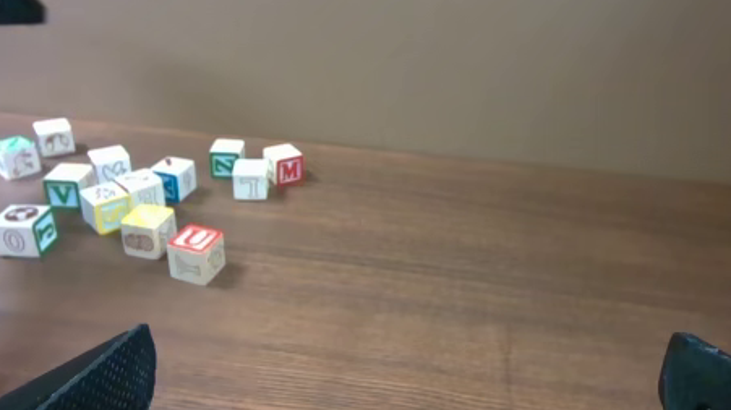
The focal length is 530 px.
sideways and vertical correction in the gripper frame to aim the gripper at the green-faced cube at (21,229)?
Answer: 28.7 centimeters left / 13.2 centimeters down
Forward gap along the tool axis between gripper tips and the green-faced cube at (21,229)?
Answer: about 25.7 centimeters
